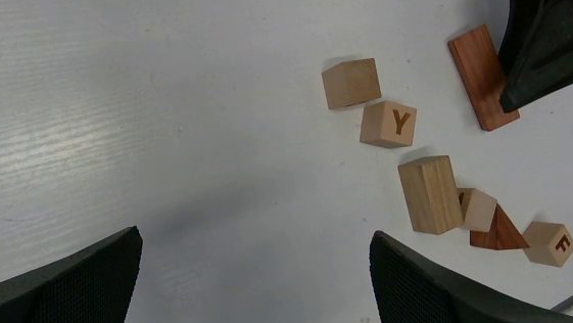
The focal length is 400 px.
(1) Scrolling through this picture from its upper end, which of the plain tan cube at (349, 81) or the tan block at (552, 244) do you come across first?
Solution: the plain tan cube
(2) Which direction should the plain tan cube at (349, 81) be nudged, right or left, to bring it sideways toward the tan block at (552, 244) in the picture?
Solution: right
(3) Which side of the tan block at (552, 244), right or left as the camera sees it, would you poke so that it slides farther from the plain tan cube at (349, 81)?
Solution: left
